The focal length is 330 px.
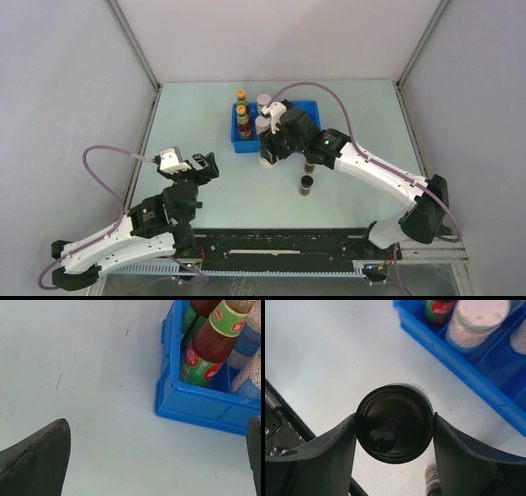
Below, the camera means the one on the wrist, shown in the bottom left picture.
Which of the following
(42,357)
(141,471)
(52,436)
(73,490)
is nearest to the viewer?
(52,436)

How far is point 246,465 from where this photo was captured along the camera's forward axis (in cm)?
45.1

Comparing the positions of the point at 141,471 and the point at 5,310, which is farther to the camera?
the point at 5,310

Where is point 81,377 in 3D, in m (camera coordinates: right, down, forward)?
(-0.066, -0.028, 0.458)

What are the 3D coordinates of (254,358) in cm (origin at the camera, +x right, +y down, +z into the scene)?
(15.4, -4.9, 39.5)

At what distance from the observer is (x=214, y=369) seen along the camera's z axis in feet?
1.39

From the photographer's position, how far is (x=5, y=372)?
17.08 inches

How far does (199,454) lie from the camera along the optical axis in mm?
442

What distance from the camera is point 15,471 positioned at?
9.6 centimetres

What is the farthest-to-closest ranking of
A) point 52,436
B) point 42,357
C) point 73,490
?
point 42,357 → point 73,490 → point 52,436

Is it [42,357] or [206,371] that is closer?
[206,371]

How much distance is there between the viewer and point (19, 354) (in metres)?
0.45

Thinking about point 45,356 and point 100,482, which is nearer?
point 100,482

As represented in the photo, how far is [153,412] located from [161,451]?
0.189 feet

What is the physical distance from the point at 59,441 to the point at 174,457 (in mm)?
313

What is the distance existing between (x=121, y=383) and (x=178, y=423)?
9.7cm

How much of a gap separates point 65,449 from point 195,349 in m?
0.30

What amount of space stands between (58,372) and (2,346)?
81mm

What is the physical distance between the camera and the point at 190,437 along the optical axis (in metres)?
0.45

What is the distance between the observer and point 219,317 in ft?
1.21

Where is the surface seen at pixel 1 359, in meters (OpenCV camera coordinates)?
(-0.165, -0.049, 0.442)

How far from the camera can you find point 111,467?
0.40 meters

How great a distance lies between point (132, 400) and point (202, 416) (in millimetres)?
99
